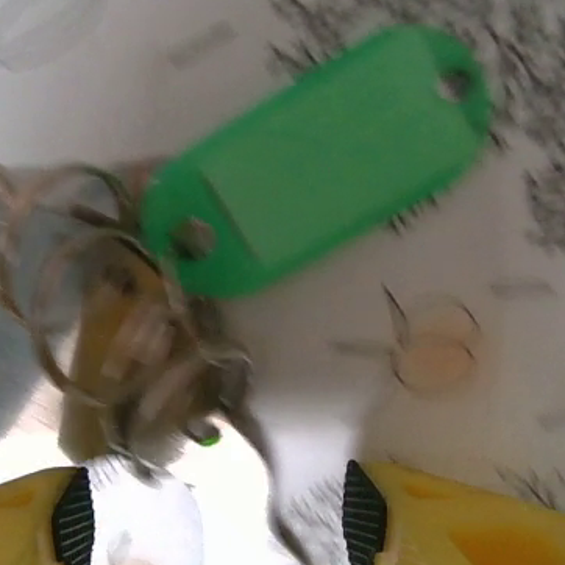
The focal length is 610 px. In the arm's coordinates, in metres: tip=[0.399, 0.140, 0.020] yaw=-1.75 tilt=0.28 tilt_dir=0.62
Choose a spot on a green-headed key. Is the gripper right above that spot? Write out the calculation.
Green-headed key: pixel (323, 159)
Where the gripper would land: (226, 466)
Offset right in the picture ~ 0.014 m
Offset up in the picture ~ 0.050 m
Picture right, in the arm's axes = (cos(yaw), sin(yaw)) = (cos(-1.75), sin(-1.75)) = (-0.178, -0.984)
Picture up, in the arm's axes = (-sin(yaw), cos(yaw)) = (0.984, -0.178)
Move = offset right * picture right + offset up * picture up = 0.014 * (-0.178, -0.984) + 0.050 * (0.984, -0.178) = (0.047, -0.023) m
New position = tip + move = (0.399, 0.140) + (0.047, -0.023) = (0.446, 0.117) m
Distance to move = sqrt(0.047**2 + (-0.023)**2) = 0.052 m
Lined up (within 0.02 m)? 0.052 >= 0.02, so no
